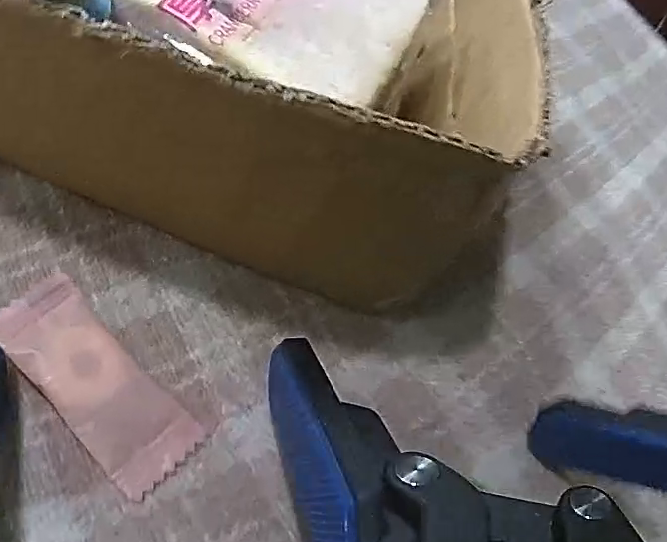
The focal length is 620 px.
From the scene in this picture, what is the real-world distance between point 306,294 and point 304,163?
0.168ft

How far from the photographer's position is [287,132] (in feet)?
0.319

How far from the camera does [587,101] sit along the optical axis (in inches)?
10.07

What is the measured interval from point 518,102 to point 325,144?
5.1 centimetres

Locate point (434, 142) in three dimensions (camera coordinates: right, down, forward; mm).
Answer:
(17, -20, 96)

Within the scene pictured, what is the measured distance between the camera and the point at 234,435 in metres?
0.125

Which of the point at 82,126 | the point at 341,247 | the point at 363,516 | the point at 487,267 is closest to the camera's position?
the point at 363,516

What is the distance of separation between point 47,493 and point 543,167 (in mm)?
189

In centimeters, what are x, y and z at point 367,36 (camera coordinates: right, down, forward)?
(1.1, -5.8, 14.9)

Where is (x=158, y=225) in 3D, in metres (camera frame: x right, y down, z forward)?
(-0.041, -0.011, 0.138)

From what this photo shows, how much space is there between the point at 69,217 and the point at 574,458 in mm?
139

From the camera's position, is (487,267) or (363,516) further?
(487,267)

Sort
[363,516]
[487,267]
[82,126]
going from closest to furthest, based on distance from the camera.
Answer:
1. [363,516]
2. [82,126]
3. [487,267]

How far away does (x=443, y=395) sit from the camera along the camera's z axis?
149 millimetres

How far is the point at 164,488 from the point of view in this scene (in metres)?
0.114

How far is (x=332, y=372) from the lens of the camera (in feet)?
0.466

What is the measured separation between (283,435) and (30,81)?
0.279ft

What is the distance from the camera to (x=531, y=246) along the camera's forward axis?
19.0cm

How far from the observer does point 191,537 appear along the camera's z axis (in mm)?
111

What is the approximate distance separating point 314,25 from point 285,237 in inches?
2.15

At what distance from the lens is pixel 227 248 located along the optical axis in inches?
5.49

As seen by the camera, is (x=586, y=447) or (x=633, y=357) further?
(x=633, y=357)

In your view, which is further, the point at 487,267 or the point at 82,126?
the point at 487,267
